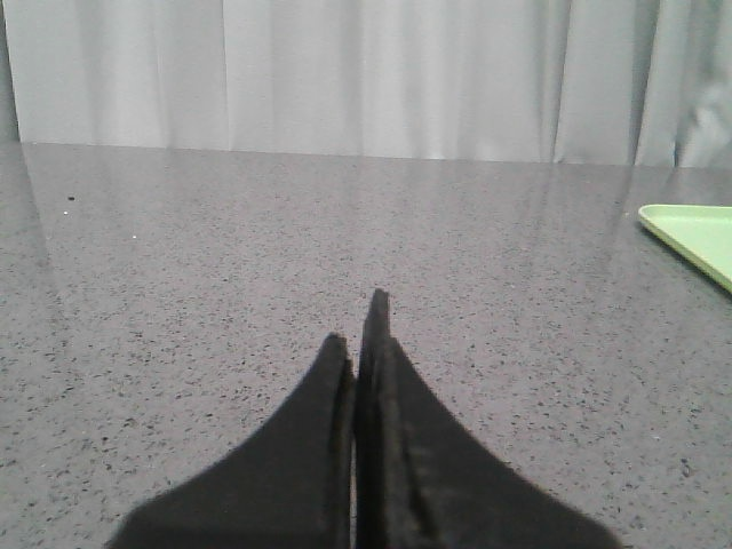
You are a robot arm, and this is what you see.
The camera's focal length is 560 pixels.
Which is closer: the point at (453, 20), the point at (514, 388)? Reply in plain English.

The point at (514, 388) is closest.

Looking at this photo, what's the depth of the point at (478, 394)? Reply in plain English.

About 27.3 centimeters from the camera.

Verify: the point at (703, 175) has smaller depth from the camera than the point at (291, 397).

Nope.

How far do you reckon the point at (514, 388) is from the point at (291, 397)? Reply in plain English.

approx 20.9 centimeters

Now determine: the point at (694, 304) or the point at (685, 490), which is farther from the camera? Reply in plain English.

Probably the point at (694, 304).

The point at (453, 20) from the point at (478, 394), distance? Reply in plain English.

I get 56.1 centimeters.

